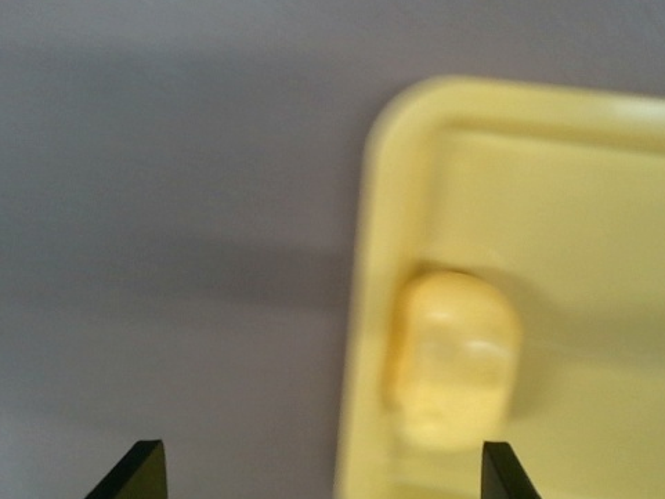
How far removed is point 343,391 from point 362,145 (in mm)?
146

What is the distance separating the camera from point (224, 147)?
280mm

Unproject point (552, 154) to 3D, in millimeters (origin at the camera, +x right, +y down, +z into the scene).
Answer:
(100, -44, 242)

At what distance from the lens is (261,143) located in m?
0.27

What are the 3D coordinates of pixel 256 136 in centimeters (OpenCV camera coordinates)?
(-3.8, -5.7, 27.4)

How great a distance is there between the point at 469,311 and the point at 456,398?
0.04 metres

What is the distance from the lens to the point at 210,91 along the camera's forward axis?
271 millimetres

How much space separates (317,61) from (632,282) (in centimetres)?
18.4

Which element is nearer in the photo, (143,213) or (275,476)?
(143,213)

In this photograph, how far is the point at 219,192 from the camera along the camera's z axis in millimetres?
290

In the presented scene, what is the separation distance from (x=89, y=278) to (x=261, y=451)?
153mm

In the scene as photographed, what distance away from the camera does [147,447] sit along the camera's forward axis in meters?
0.14

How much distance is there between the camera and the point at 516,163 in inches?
9.71

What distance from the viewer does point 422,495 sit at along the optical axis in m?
0.31

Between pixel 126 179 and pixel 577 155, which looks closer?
pixel 577 155

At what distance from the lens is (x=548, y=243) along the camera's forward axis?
255mm

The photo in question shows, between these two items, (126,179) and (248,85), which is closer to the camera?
(248,85)

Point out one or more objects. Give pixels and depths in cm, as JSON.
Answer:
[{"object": "tray", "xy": [631, 213], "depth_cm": 24.2}, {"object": "pale-yellow potato", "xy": [455, 358], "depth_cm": 24.6}]
